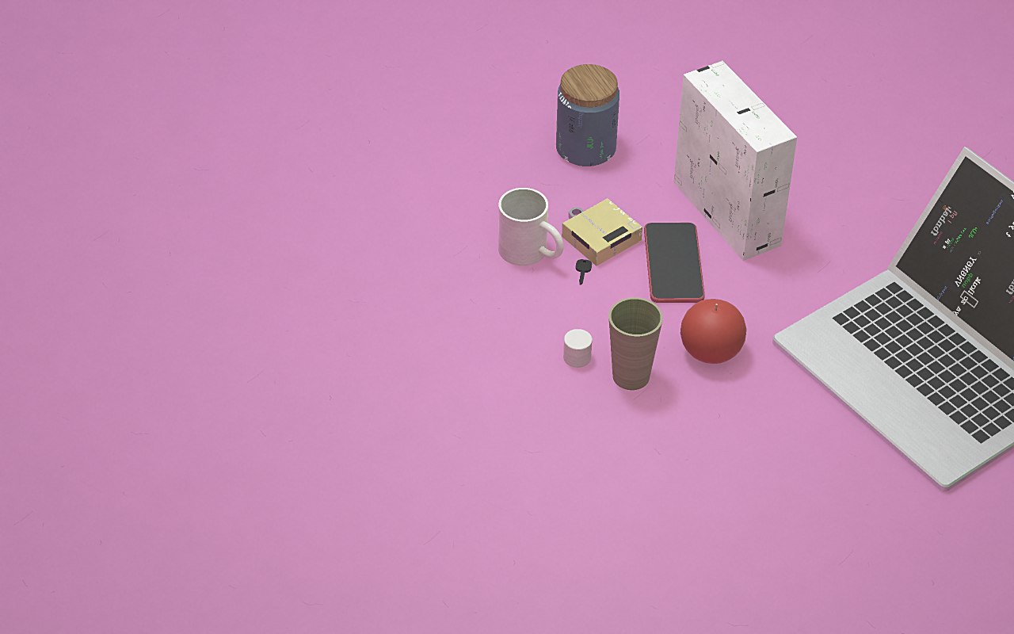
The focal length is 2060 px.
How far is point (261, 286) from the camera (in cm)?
269.1
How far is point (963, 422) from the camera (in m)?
2.52
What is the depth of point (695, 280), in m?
2.69
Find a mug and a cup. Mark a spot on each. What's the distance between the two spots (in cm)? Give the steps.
Mug: pixel (525, 227), depth ≈ 267.3 cm
Cup: pixel (634, 341), depth ≈ 249.3 cm
Difference in the image plane ≈ 19.5 cm
Depth difference = 267.3 - 249.3 = 18.0 cm
Total distance = √(difference in the image plane² + depth difference²) = √(19.5² + 18.0²) = 26.5 cm
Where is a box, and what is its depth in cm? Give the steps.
Pixel: (733, 159)
Edges: (727, 242), (742, 81)
Apparent size = √((742 - 727)² + (242 - 81)²) = 162 px
True size ≈ 21.8 cm
Depth = focal length × true size / apparent size = 2060 × 21.8 / 162 = 277.2 cm
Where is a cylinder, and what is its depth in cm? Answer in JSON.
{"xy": [577, 348], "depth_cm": 257.2}
